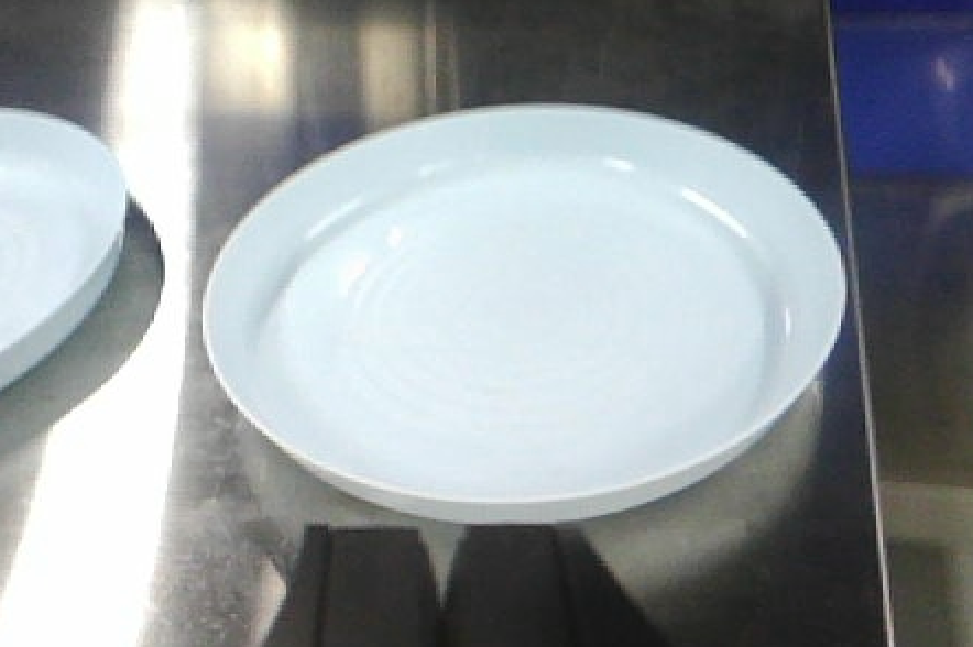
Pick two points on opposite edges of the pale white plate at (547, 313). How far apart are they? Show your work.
Actual span ≈ 18.0 cm
Opposite edges: (203, 313), (842, 313)
Apparent span = 842 − 203 = 639 px
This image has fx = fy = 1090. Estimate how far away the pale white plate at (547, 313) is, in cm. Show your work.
Depth = focal length × actual span / apparent span = 1090 × 18.0 / 639 = 30.7 cm
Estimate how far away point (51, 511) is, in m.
0.296
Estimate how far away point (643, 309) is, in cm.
32.9
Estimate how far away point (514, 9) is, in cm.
50.4
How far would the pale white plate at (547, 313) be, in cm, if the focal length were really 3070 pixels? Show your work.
Depth = focal length × actual span / apparent span = 3070 × 18.0 / 639 = 86.5 cm
